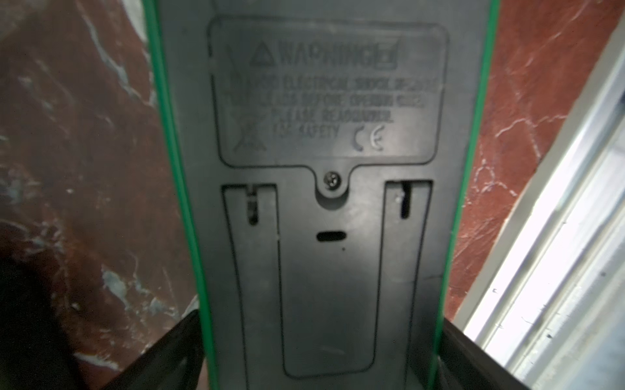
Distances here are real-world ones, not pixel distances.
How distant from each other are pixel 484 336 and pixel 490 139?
4.25 inches

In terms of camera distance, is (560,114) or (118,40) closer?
(118,40)

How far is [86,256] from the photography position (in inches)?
3.61

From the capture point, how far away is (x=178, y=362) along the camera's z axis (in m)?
0.077

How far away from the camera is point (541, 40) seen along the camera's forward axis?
0.279ft

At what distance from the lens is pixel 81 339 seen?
0.338 ft

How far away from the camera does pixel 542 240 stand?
11.1 centimetres

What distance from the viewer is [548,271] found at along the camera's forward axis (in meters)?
0.117

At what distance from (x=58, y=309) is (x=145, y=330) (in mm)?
36

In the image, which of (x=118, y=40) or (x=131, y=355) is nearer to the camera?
(x=118, y=40)

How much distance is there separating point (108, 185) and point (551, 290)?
22.1 cm

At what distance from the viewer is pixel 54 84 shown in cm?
7.4

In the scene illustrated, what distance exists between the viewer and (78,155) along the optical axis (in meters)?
0.080

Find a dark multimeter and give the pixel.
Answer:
(321, 169)

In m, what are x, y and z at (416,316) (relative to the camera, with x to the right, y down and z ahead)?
(0.034, 0.037, 0.070)

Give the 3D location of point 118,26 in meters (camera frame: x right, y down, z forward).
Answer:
(-0.063, -0.051, 0.071)

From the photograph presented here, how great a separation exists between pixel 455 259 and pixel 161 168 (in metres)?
0.140
